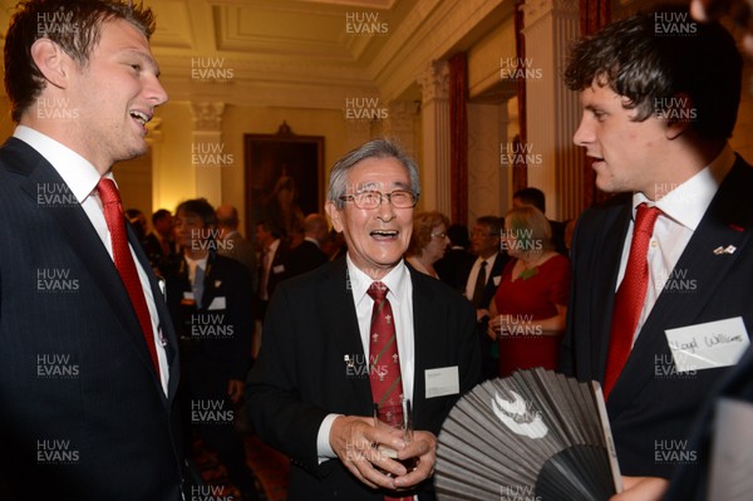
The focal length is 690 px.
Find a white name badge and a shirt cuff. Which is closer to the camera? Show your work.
White name badge: at (708, 344), depth ≈ 86.6 cm
Shirt cuff: at (324, 440), depth ≈ 101.3 cm
Comparison: 86.6 < 101.3
Closer to the camera: white name badge
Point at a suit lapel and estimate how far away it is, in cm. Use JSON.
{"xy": [92, 255], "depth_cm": 89.8}
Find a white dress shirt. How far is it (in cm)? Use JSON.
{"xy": [96, 214], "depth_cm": 99.5}
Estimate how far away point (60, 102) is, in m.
0.967
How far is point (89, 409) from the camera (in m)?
0.861
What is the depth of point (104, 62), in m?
1.005
